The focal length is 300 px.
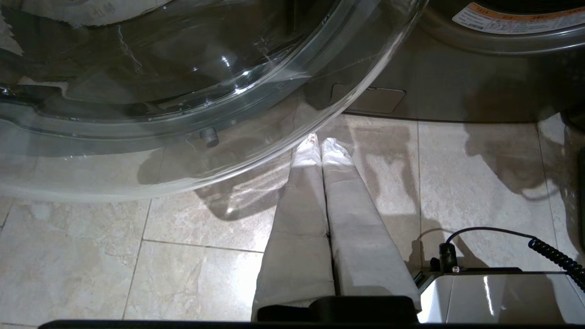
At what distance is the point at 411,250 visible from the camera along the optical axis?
73.2cm

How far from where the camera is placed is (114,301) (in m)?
0.70

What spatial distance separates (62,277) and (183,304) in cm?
30.6

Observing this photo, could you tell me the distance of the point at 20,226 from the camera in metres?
0.76

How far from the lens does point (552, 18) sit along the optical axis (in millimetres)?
515

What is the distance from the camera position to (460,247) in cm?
73.2

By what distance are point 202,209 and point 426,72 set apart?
2.016 feet

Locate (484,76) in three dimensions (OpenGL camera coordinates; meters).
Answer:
(0.412, 0.192, -0.626)

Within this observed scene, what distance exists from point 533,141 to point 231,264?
88.0cm

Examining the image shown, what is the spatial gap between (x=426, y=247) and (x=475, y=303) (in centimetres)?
27.7

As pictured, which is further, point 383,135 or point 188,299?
point 383,135

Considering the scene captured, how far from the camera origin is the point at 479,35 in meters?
0.55

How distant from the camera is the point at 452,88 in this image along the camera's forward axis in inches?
26.55

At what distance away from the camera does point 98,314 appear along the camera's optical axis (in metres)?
0.69

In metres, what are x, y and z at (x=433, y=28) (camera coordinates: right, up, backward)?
(0.255, 0.245, -0.524)

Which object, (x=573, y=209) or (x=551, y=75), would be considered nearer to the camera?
(x=551, y=75)

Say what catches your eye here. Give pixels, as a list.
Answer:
- coiled black cable (555, 256)
